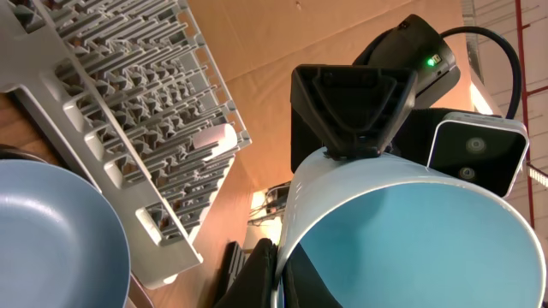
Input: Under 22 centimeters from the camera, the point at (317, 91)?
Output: yes
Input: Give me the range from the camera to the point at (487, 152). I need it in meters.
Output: 0.155 meters
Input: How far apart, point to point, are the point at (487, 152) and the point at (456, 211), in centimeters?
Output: 8.4 centimeters
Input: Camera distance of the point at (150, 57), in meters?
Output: 0.558 meters
